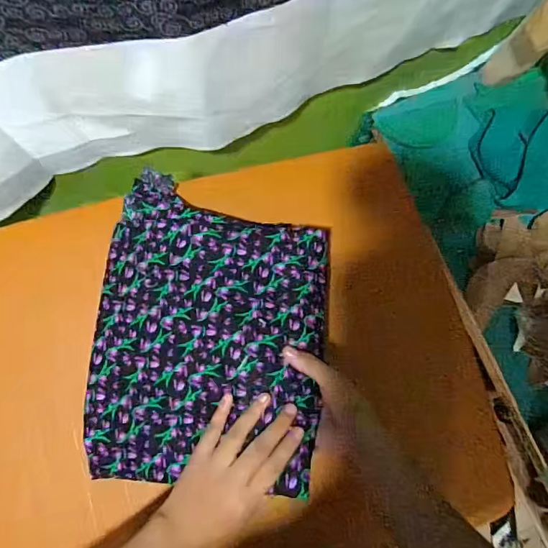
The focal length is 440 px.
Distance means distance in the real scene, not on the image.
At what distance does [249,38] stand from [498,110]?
1.413 feet

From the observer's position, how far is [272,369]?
1.353 feet

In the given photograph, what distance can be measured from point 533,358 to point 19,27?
0.714 meters

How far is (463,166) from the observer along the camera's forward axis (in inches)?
25.91

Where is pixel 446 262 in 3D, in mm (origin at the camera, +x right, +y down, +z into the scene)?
(258, -18, 660)

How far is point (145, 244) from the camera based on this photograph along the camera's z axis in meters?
0.456

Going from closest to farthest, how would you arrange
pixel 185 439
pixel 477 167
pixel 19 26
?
pixel 19 26 → pixel 185 439 → pixel 477 167

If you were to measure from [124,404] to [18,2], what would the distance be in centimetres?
34.7

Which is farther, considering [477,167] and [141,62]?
[477,167]

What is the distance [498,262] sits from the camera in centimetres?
63.0

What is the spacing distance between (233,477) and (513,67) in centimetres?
67.2

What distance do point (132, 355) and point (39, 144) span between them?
0.277 m

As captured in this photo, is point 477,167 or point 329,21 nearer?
point 329,21

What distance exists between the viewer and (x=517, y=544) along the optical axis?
113.2 centimetres

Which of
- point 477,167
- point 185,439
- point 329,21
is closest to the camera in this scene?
point 185,439

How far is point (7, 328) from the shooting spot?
2.251 ft

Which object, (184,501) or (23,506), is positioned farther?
(23,506)

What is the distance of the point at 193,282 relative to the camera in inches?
17.31

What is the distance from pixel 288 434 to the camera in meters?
0.395

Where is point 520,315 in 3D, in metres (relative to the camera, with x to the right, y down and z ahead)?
(0.353, 0.059, 0.636)

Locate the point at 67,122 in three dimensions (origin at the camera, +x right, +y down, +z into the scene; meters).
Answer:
(-0.233, -0.170, 0.499)

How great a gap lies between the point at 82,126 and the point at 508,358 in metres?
0.642

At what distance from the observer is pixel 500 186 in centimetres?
66.3
